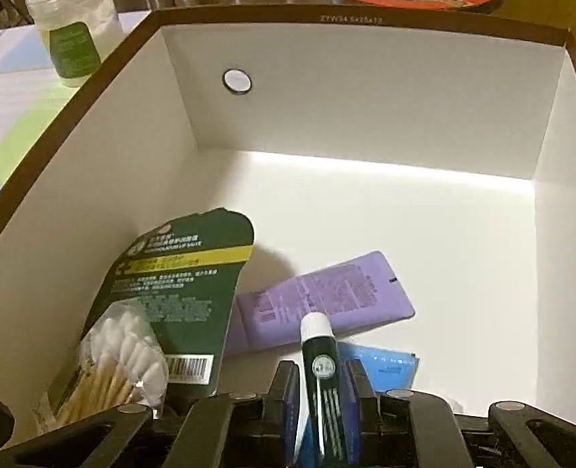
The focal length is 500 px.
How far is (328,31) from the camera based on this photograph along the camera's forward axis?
266 millimetres

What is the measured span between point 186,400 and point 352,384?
0.361 ft

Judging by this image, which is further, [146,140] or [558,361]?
[146,140]

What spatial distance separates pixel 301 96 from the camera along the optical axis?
1.005 ft

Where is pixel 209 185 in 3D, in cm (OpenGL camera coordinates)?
(-5.4, 3.3, -34.2)

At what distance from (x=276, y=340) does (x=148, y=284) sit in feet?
0.239

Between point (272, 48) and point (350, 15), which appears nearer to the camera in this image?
point (350, 15)

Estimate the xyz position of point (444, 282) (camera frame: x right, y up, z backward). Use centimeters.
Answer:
(8.7, -2.7, -27.0)

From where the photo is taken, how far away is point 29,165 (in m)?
0.208

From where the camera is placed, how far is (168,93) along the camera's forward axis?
0.312m

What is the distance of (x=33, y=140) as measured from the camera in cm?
41.9

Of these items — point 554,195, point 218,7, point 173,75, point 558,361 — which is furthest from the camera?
point 173,75

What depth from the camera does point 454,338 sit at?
9.78 inches

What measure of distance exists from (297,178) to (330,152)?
29mm

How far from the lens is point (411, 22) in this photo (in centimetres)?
25.0

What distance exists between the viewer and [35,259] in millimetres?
215

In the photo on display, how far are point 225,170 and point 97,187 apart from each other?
11.1 centimetres

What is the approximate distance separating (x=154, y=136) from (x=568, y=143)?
9.41 inches

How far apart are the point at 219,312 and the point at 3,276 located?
100 mm

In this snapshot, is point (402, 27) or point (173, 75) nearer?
point (402, 27)

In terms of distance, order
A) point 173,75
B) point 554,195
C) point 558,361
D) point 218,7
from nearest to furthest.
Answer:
point 558,361
point 554,195
point 218,7
point 173,75

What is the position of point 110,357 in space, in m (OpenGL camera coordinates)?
(-0.072, -0.049, -0.191)

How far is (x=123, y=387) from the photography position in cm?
18.6
